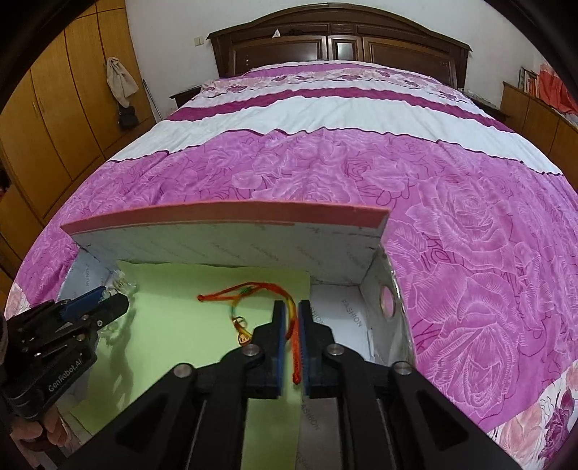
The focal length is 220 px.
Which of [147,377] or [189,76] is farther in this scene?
[189,76]

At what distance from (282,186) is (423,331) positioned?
7.58 inches

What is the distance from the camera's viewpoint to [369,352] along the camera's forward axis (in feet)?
0.407

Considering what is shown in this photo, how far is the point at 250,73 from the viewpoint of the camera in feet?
3.278

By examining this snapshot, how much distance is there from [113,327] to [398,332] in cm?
22.5

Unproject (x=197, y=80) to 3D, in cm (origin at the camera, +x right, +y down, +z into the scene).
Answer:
(-81.4, -151.3, 139.9)

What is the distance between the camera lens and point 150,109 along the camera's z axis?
5.139 feet

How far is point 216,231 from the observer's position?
0.378 feet

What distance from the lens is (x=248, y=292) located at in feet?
0.516

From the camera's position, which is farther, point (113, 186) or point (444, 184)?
point (113, 186)

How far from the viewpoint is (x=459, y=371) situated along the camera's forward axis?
0.321ft

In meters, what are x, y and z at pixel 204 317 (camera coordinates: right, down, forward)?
(-0.064, 0.049, 0.152)

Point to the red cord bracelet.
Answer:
(251,289)

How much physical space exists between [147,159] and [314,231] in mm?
473

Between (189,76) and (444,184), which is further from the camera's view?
(189,76)

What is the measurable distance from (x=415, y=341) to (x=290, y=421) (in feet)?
0.311

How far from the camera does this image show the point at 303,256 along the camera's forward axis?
5.00 inches

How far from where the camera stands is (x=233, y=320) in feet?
0.487
